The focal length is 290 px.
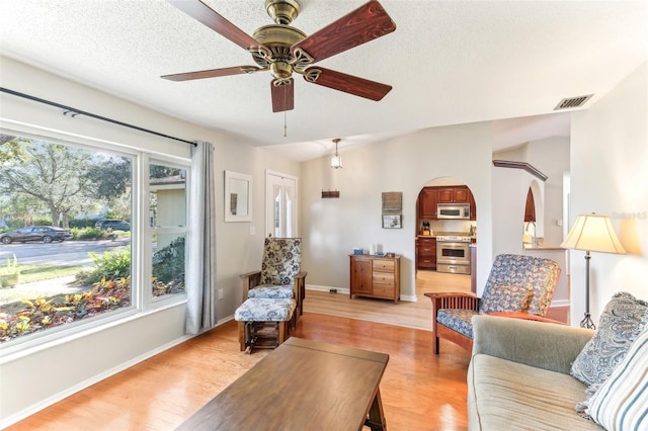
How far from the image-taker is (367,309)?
4.35 metres

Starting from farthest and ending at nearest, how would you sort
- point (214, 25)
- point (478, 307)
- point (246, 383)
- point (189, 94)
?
point (478, 307)
point (189, 94)
point (246, 383)
point (214, 25)

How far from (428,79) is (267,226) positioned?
10.7 feet

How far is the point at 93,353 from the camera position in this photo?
2355mm

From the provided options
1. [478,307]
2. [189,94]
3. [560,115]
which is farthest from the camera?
[560,115]

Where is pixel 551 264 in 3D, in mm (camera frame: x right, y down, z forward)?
(2055, 444, 2584)

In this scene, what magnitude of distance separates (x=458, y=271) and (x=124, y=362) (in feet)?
22.6

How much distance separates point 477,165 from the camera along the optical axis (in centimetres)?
439

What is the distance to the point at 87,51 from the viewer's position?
180 centimetres

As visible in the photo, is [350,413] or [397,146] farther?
[397,146]

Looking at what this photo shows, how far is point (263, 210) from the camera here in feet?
15.0

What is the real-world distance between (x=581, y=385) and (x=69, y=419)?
3.16 m

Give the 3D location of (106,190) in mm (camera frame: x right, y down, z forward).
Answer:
(-1953, -223, 2570)

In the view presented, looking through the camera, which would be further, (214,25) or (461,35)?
(461,35)

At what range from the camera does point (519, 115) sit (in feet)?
9.68

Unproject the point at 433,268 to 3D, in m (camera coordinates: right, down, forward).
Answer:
(2.88, 1.39, 7.50)

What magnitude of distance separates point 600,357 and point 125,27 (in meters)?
3.07

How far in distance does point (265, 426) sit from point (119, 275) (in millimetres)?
2304

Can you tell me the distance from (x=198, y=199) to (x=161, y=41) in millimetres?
1739

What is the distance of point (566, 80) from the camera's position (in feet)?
7.08

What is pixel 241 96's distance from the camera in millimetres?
2486

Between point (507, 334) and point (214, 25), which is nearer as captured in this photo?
point (214, 25)

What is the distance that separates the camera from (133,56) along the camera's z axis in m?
1.85
